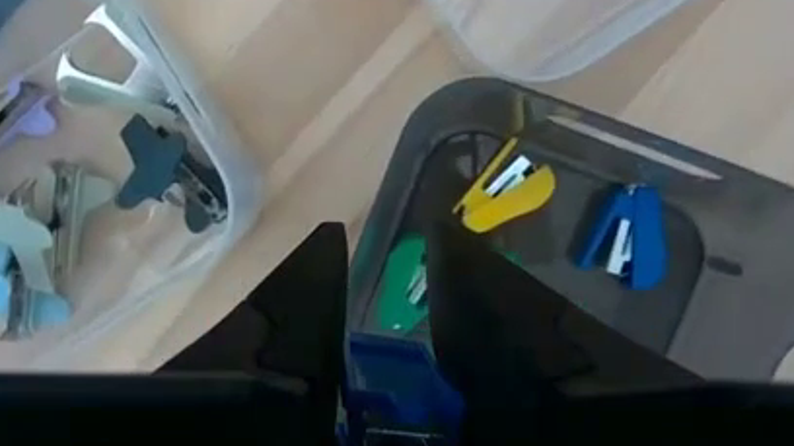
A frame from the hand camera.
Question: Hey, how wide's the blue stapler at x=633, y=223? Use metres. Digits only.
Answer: 0.027

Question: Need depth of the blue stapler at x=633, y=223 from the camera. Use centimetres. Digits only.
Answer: 24.4

